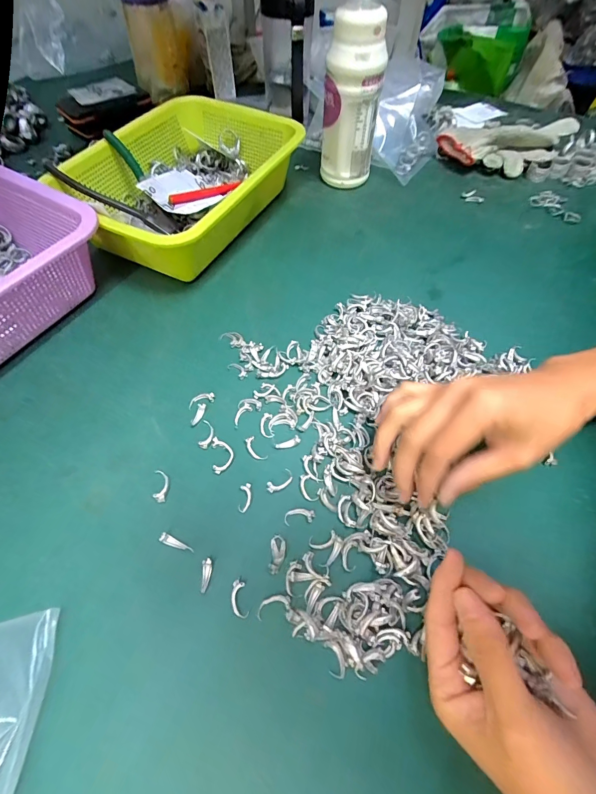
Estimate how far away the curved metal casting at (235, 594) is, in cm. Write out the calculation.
Edges: (237, 579), (240, 619)
Physical size ≈ 2.6 cm
Size in pixels = √((240 - 237)² + (619 - 579)²) = 40 px
Focal length ≈ 370 px
Distance = focal length · physical size / size in pixels = 370 · 2.6 / 40 = 24.1 cm
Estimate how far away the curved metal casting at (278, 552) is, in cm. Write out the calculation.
Edges: (278, 535), (275, 574)
Physical size ≈ 2.7 cm
Size in pixels = √((278 - 275)² + (574 - 535)²) = 39 px
Distance = focal length · physical size / size in pixels = 370 · 2.7 / 39 = 25.6 cm
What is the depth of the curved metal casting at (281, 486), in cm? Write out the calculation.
Edges: (266, 489), (292, 478)
Physical size ≈ 2.1 cm
Size in pixels = √((292 - 266)² + (489 - 478)²) = 28 px
Distance = focal length · physical size / size in pixels = 370 · 2.1 / 28 = 27.8 cm
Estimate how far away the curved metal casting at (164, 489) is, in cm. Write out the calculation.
Edges: (162, 471), (159, 503)
Physical size ≈ 2.5 cm
Size in pixels = √((162 - 159)² + (503 - 471)²) = 32 px
Distance = focal length · physical size / size in pixels = 370 · 2.5 / 32 = 28.9 cm
